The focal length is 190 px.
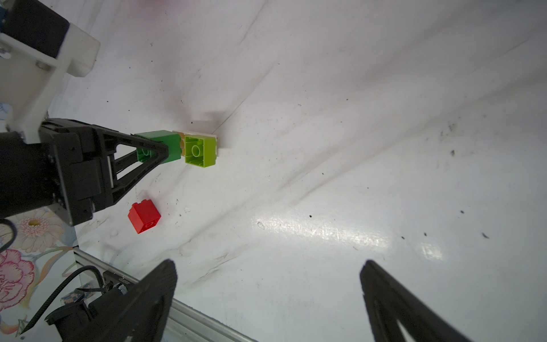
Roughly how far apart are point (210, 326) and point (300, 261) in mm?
235

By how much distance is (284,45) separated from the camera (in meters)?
0.20

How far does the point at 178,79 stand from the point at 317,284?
12.24 inches

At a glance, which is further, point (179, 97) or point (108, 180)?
point (179, 97)

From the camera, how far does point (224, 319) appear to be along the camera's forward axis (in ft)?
1.03

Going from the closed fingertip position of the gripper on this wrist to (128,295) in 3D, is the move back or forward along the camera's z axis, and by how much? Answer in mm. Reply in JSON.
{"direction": "back", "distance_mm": 25}

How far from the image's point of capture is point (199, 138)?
220mm

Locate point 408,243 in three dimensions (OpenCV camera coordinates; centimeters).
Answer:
(12.9, 6.8, 17.4)

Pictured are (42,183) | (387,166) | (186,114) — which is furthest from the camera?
(186,114)

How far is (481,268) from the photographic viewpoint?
0.15 metres

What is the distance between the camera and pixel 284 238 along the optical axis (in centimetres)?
23.5

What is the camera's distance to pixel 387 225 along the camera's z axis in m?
0.18

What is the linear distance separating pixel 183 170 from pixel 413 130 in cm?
29.1

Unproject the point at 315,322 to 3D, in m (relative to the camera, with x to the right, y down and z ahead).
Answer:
(0.059, 0.182, 0.235)

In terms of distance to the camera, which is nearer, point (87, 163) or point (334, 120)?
point (87, 163)

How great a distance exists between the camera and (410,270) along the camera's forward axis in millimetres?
177

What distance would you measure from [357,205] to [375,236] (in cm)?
3.2

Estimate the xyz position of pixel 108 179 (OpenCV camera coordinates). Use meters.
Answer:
(-0.126, 0.012, 0.151)

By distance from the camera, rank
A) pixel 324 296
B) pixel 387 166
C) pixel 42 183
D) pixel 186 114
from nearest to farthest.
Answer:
pixel 42 183
pixel 387 166
pixel 324 296
pixel 186 114

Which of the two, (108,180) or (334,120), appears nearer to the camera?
(108,180)

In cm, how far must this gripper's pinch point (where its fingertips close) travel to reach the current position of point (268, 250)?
16.4

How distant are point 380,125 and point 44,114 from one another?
260 millimetres

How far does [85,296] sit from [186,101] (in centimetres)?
48.2

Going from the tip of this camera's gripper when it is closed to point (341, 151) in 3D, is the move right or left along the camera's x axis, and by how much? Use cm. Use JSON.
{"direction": "right", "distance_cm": 7.2}

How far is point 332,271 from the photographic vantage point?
213 mm

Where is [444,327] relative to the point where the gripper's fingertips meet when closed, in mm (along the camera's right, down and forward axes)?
(53, -5, -37)

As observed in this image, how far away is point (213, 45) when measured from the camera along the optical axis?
0.24 meters
